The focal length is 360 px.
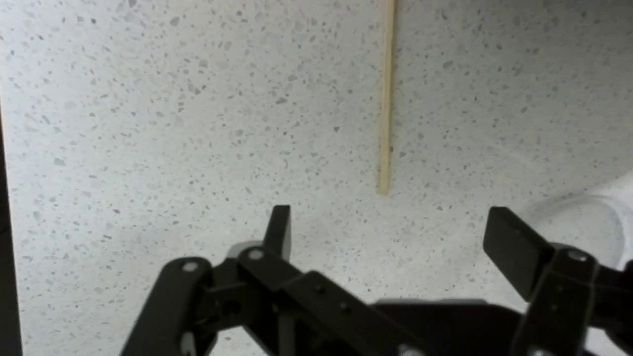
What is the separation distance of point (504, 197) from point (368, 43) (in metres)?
0.14

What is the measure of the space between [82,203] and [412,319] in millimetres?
203

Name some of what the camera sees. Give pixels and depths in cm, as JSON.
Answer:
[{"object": "pale wooden chopstick", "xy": [387, 109], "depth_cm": 20.9}]

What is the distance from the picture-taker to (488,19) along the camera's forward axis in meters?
0.20

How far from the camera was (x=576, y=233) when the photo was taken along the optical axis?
0.858 ft

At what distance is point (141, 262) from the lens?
9.07 inches

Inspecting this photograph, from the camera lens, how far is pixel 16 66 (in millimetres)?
180

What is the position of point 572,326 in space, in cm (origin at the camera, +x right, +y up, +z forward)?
(5.5, -3.2, 7.8)

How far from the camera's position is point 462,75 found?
0.21 metres

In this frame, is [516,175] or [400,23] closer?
[400,23]

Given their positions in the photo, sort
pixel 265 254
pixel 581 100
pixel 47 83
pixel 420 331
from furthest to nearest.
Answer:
pixel 581 100
pixel 47 83
pixel 265 254
pixel 420 331

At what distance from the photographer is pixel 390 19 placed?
191mm

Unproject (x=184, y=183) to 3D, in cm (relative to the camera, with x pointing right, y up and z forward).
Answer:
(-7.9, -0.2, 21.3)

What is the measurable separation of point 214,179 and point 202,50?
72 millimetres

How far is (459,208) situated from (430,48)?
10.5 centimetres

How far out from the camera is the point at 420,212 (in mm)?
239

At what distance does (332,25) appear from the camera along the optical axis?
189 mm

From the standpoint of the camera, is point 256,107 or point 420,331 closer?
point 420,331
